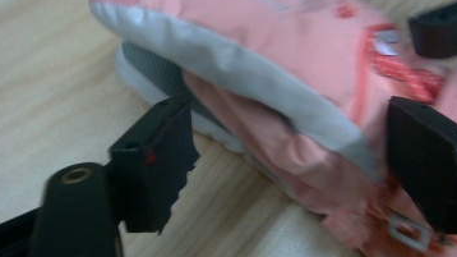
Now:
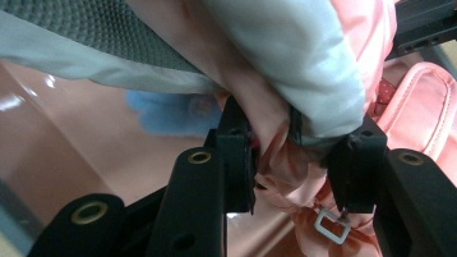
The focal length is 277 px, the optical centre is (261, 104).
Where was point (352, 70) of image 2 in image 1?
moved
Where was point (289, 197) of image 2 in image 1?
moved
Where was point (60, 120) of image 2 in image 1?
out of view
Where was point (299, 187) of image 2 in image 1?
moved
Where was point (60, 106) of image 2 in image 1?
out of view
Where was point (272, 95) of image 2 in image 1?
moved
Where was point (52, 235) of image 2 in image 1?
on the gripper
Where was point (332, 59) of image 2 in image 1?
moved
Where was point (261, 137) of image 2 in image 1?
moved
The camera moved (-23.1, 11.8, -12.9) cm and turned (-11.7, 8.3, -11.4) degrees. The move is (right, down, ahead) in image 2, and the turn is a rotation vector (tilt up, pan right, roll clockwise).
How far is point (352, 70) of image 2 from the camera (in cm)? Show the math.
Same point in image 1: it moved, so can't triangulate
Depth by eye ≈ 7.1 cm
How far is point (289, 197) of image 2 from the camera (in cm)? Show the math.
Same point in image 1: it moved, so can't triangulate
Depth by eye ≈ 9.8 cm
